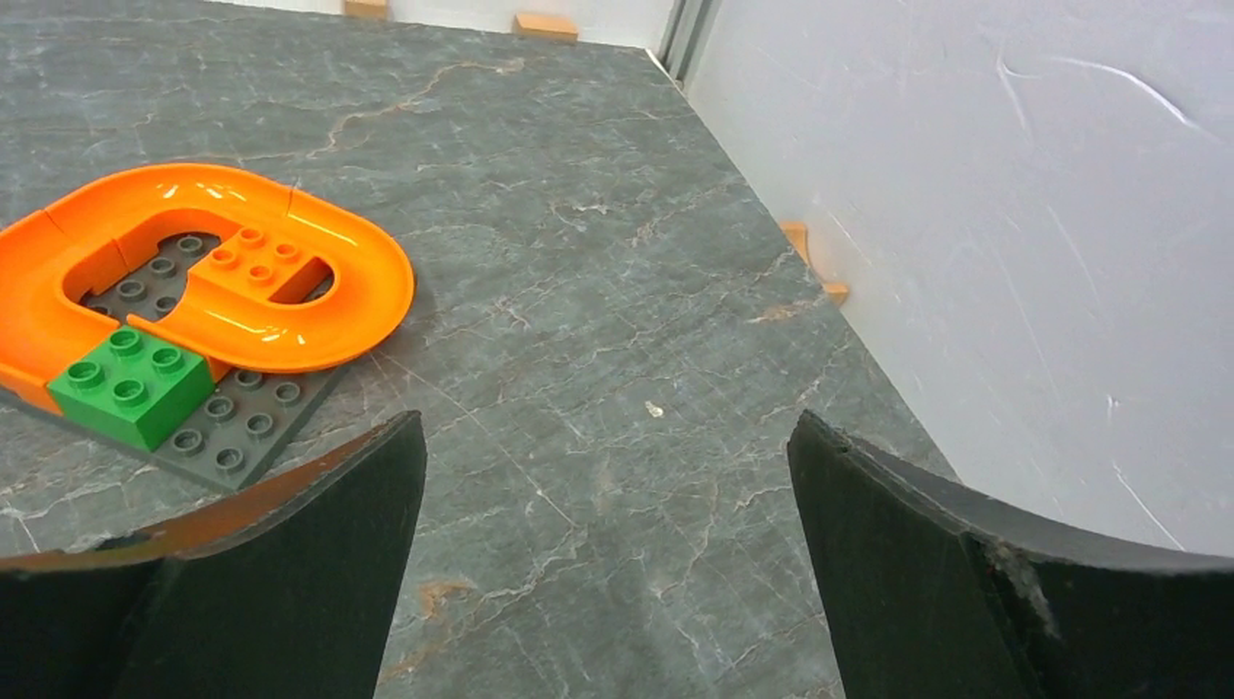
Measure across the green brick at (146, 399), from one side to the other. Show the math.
True span ≈ 3.7 cm
Edges: (95, 348), (175, 428)
Span in pixels = sqrt((175 - 95)^2 + (428 - 348)^2) = 113 px
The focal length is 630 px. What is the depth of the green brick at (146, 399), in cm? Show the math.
Distance = focal length * true span / span in pixels = 630 * 3.7 / 113 = 20.6 cm
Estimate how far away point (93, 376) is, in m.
0.202
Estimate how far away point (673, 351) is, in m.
0.321
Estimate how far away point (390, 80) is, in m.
0.419
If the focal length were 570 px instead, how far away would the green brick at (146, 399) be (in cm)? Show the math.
Distance = focal length * true span / span in pixels = 570 * 3.7 / 113 = 18.7 cm
